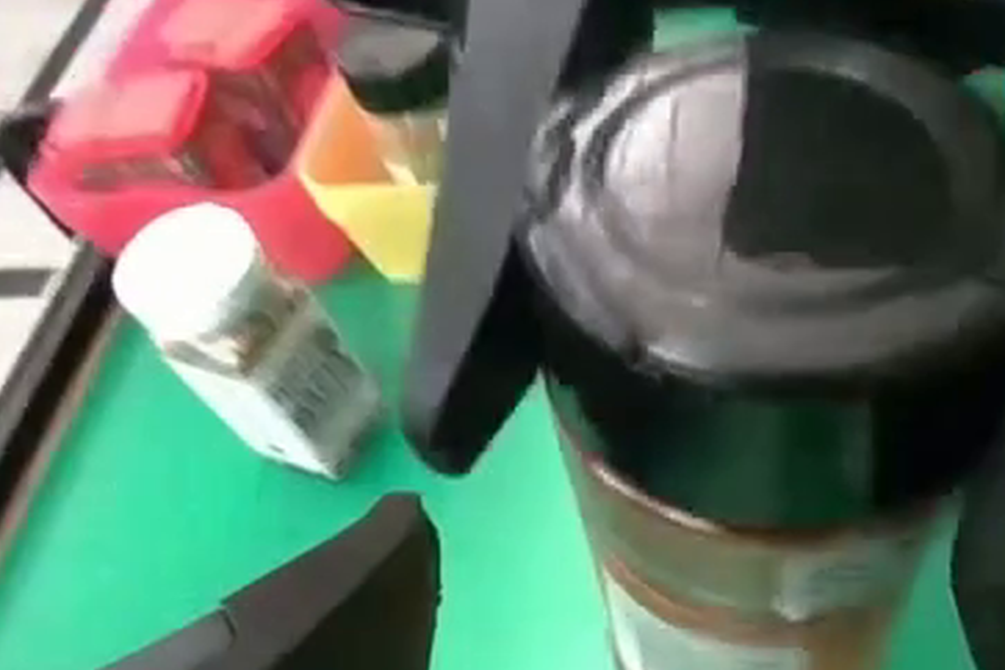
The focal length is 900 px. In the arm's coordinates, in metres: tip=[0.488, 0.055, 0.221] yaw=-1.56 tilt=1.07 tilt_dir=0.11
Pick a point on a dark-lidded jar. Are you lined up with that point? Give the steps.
Dark-lidded jar: at (784, 375)
Spot straight below the gripper: (695, 538)
Error right in the picture ~ 0.011 m
Error up in the picture ~ -0.014 m, after correcting for the viewing angle (in raw pixels, the point is above the landing spot)
Picture right, in the arm's axes = (cos(yaw), sin(yaw)) = (cos(-1.56), sin(-1.56)) = (0.011, -1.000)
Picture up, in the arm's axes = (-sin(yaw), cos(yaw)) = (1.000, 0.011)
Move = error right * picture right + error up * picture up = 0.011 * (0.011, -1.000) + (-0.014) * (1.000, 0.011) = (-0.014, -0.011) m
Target = tip + move = (0.488, 0.055) + (-0.014, -0.011) = (0.474, 0.044) m
Length of the move = sqrt((-0.014)**2 + (-0.011)**2) = 0.018 m
Lined up (within 0.02 m)? 0.018 < 0.02, so yes
